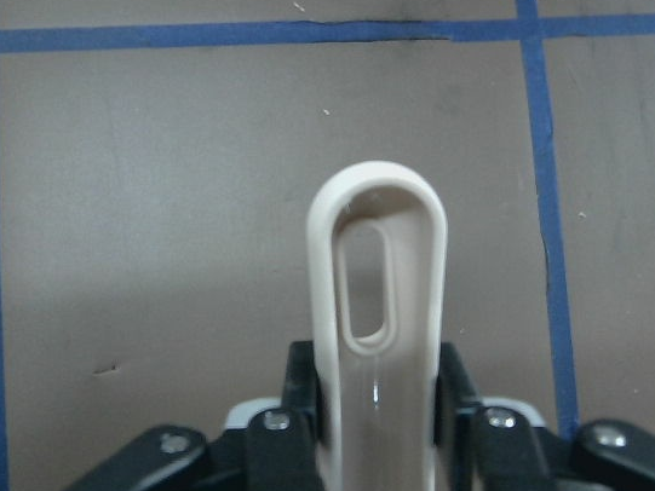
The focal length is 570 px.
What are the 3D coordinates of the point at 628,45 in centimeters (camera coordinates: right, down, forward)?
(13.9, -9.3, 25.7)

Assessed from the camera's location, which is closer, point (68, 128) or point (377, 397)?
point (377, 397)

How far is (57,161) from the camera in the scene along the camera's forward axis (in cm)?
23.5

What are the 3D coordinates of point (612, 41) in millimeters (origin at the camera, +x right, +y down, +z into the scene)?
(131, -94, 257)

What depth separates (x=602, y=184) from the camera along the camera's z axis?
0.829 ft

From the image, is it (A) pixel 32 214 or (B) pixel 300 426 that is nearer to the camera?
(B) pixel 300 426

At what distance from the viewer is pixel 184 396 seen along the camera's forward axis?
23.4 centimetres

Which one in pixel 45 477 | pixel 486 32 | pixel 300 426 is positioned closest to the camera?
pixel 300 426

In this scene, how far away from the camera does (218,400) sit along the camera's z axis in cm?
23.5

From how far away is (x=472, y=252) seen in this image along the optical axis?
0.246m

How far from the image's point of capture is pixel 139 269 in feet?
0.771

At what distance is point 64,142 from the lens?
235mm

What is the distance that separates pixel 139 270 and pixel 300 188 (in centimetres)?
7.5

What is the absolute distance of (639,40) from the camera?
25.8 centimetres

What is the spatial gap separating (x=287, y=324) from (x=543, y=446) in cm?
14.8

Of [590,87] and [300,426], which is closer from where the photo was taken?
[300,426]

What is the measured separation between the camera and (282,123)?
24.3cm

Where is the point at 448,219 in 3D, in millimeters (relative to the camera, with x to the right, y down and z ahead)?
(53, -11, 246)

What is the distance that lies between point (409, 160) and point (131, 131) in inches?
4.69

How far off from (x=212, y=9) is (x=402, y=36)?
0.275 ft

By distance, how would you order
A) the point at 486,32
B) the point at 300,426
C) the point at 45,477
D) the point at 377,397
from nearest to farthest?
the point at 300,426 → the point at 377,397 → the point at 45,477 → the point at 486,32

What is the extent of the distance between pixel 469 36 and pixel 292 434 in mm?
206

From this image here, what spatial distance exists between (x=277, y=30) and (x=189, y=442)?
0.191 meters
